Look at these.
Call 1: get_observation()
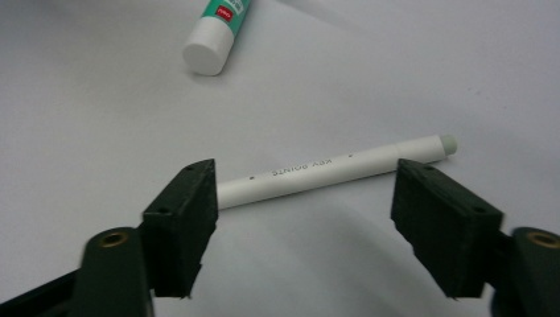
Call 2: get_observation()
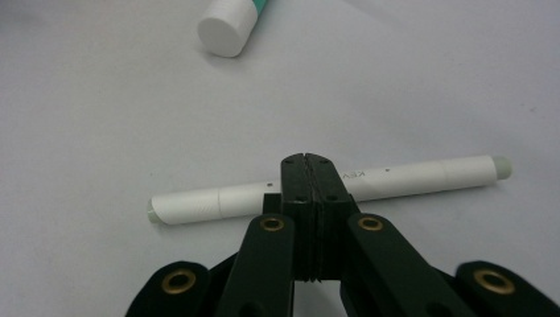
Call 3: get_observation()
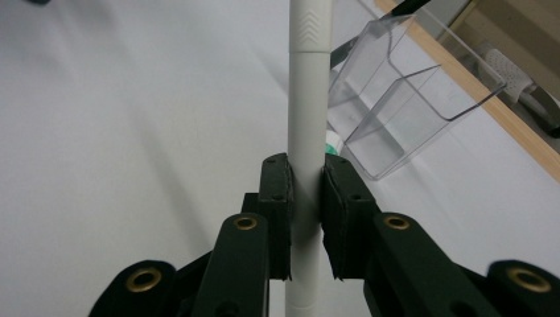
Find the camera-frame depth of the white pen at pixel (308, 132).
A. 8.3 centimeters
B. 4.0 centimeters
A
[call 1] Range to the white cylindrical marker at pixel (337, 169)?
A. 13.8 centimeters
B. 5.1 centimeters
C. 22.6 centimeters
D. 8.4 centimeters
A
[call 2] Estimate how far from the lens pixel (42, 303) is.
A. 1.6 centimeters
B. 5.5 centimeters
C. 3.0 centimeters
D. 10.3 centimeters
D
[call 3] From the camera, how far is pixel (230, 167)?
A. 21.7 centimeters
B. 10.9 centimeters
A
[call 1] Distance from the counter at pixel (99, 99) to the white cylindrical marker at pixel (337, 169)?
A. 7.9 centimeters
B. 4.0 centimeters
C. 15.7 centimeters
C
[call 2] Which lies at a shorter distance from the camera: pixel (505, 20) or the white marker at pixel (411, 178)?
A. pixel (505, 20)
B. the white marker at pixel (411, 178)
B
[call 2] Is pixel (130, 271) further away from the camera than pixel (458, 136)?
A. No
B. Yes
A
